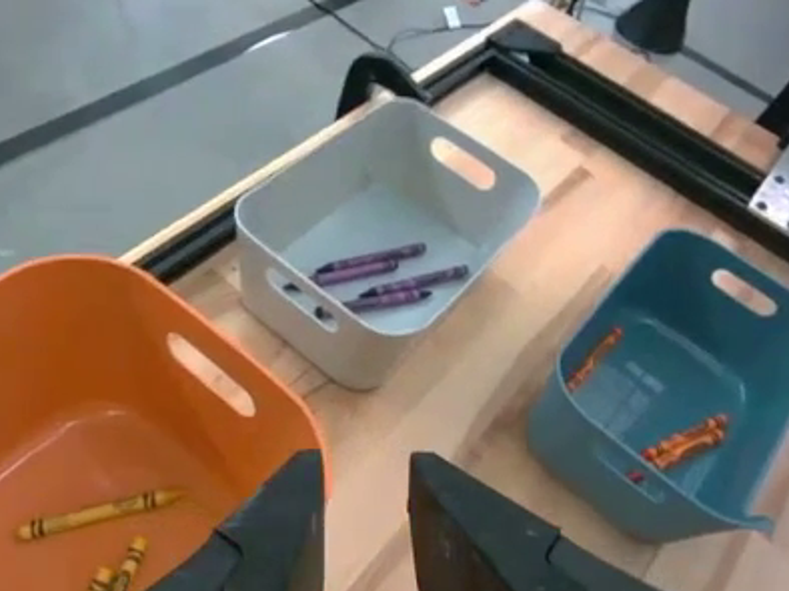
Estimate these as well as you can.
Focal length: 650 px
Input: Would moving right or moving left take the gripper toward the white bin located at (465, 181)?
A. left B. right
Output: B.
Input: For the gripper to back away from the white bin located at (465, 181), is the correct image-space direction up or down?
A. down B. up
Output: A.
